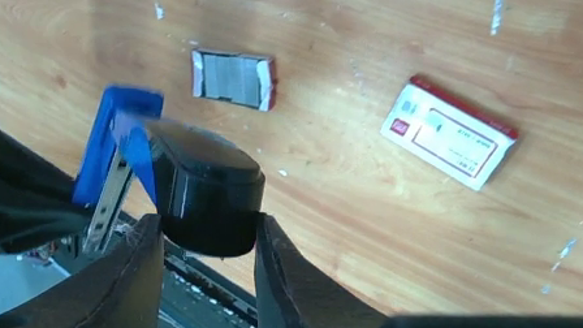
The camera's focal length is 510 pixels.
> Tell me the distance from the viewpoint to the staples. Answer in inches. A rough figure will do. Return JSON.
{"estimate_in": 15}
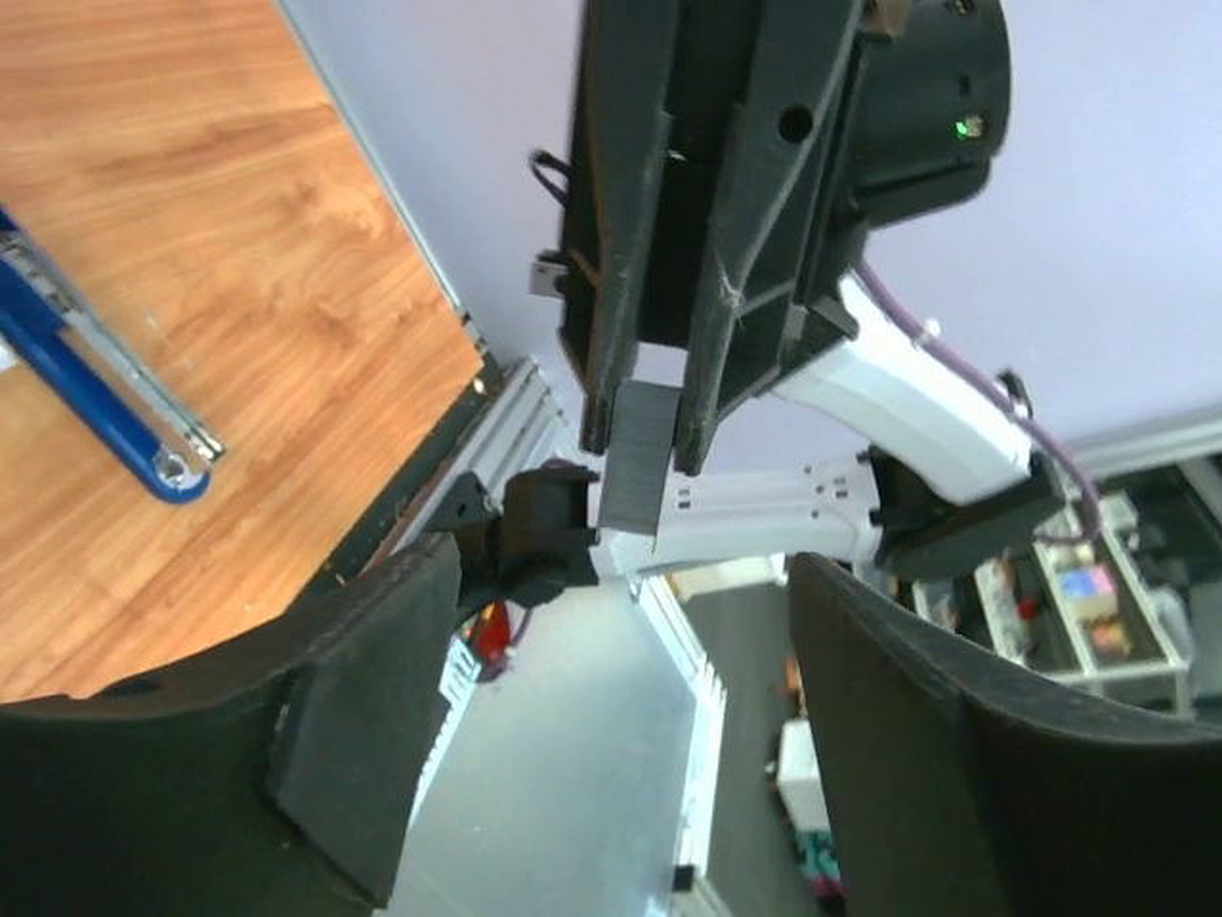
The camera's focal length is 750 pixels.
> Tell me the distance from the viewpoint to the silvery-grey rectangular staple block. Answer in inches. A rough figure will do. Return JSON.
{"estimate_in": 6}
